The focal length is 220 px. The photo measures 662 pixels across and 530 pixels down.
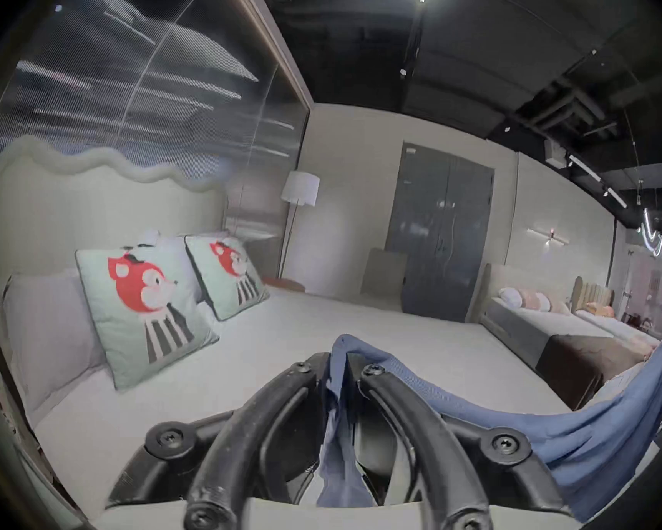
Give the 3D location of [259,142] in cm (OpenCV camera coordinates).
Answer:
(-68.4, -114.4, 177.5)

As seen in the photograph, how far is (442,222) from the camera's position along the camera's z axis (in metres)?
2.702

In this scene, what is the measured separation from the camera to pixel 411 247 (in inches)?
110.89

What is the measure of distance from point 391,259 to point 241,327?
61.24 inches

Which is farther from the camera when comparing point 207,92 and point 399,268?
point 399,268

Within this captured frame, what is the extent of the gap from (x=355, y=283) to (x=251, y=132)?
87.07 inches

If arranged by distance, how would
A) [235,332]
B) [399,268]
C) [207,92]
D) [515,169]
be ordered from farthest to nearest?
1. [515,169]
2. [399,268]
3. [207,92]
4. [235,332]

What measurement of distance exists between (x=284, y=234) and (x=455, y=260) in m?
2.412

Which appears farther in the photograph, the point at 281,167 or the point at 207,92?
the point at 281,167

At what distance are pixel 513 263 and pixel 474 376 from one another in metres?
2.900

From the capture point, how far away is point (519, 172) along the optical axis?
2331mm

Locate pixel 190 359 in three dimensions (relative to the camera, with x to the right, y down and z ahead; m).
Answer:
(-0.445, 0.296, 0.557)

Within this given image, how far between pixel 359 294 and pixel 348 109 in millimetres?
2634

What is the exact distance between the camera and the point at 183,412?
363 millimetres

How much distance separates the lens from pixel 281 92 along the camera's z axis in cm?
184.4

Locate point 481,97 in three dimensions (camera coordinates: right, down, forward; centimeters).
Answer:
(167.5, -189.9, 157.5)

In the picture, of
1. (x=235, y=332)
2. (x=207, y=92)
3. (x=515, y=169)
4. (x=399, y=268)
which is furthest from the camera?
(x=515, y=169)

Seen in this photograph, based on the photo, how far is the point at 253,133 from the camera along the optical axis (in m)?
1.638

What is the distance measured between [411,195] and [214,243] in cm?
254.6

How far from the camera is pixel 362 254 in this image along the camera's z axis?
289.5cm

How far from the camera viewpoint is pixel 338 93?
2.615 metres

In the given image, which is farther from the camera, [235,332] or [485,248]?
[485,248]

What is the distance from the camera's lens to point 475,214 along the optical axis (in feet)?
8.516
